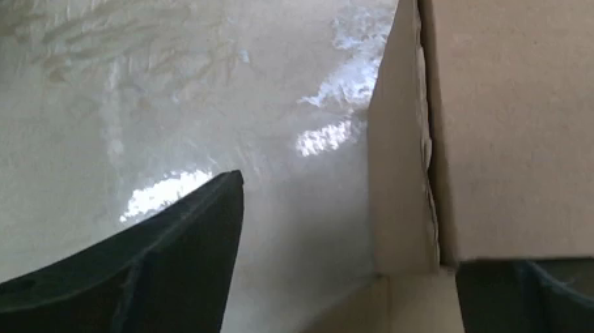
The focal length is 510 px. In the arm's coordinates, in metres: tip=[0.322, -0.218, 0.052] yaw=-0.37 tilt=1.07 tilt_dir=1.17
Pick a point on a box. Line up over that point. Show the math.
Box: at (571, 111)
Where the gripper would land: (341, 194)
Gap right in the image ≈ 0.041 m
Gap up in the image ≈ 0.011 m
Image right, in the arm's axes = (cos(yaw), sin(yaw)) = (cos(-0.37), sin(-0.37)) = (0.932, -0.362)
Image up, in the arm's axes = (-sin(yaw), cos(yaw)) = (0.362, 0.932)
Move = gap right · image right + gap up · image up = 0.041 · (0.932, -0.362) + 0.011 · (0.362, 0.932) = (0.042, -0.005) m
Target = tip + move = (0.322, -0.218) + (0.042, -0.005) = (0.364, -0.223) m
Distance to move = √(0.042² + (-0.005)²) = 0.042 m
Already lined up (within 0.02 m)? 0.042 ≥ 0.02, so no
